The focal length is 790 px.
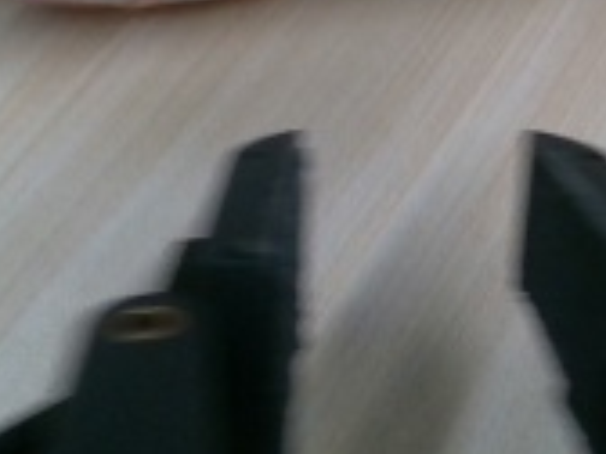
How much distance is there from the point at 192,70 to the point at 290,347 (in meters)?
0.080

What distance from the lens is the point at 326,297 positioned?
0.423 ft

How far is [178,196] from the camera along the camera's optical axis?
13.7 centimetres

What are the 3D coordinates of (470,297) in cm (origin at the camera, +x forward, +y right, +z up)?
(12.8, 2.7, -1.1)

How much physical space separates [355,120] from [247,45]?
2.6cm

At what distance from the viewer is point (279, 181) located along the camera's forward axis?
87 millimetres

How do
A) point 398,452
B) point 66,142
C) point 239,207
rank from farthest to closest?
point 66,142 → point 398,452 → point 239,207

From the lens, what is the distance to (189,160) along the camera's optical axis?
5.48 inches

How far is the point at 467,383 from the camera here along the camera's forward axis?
0.404 ft

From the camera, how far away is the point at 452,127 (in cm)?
14.0

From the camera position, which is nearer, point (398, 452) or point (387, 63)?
point (398, 452)

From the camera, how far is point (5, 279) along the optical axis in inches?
5.20

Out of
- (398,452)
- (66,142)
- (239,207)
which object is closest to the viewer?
(239,207)

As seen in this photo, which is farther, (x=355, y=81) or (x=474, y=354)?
(x=355, y=81)

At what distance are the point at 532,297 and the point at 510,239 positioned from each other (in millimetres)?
38

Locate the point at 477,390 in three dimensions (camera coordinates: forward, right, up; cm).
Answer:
(12.3, 2.7, -2.5)

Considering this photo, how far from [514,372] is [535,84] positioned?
5.4cm

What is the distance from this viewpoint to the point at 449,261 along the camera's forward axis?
0.428ft

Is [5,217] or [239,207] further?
[5,217]

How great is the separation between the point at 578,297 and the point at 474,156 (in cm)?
6.0

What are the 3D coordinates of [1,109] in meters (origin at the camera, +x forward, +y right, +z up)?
(0.144, -0.055, 0.022)

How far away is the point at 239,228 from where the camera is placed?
3.08 inches

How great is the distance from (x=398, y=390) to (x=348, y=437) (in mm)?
10
